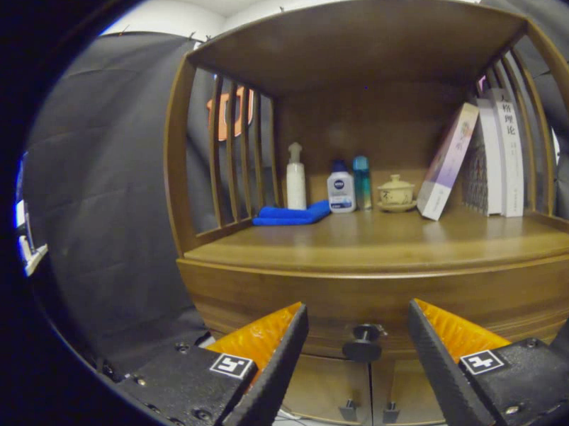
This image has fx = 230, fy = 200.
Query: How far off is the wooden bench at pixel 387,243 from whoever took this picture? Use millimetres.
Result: 250 millimeters
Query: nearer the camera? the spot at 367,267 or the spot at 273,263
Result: the spot at 367,267
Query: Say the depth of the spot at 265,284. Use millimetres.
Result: 239 millimeters
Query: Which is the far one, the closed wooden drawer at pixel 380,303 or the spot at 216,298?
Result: the spot at 216,298
